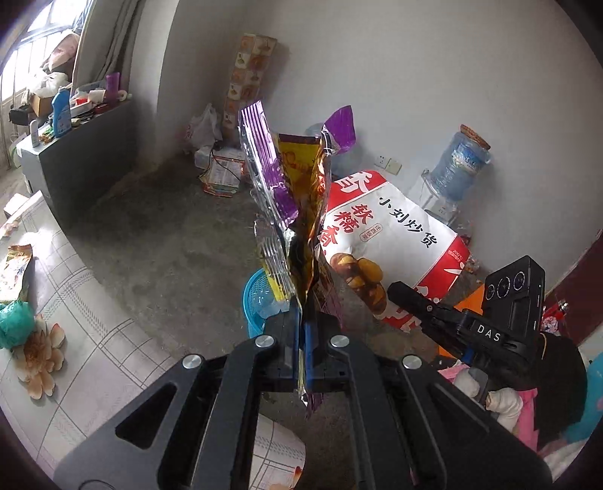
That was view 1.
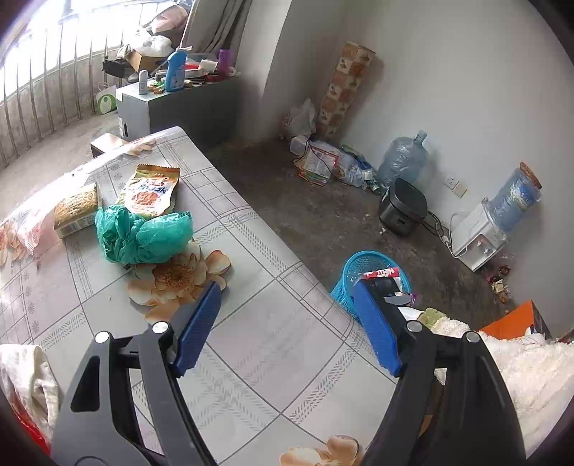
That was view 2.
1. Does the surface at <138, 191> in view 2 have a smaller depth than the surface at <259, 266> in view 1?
Yes.
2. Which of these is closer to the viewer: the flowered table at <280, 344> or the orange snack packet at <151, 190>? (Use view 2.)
The flowered table.
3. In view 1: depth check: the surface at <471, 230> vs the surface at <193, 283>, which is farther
The surface at <471, 230>.
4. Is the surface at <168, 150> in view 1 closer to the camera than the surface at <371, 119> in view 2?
Yes.
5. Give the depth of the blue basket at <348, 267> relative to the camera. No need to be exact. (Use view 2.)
61 centimetres.
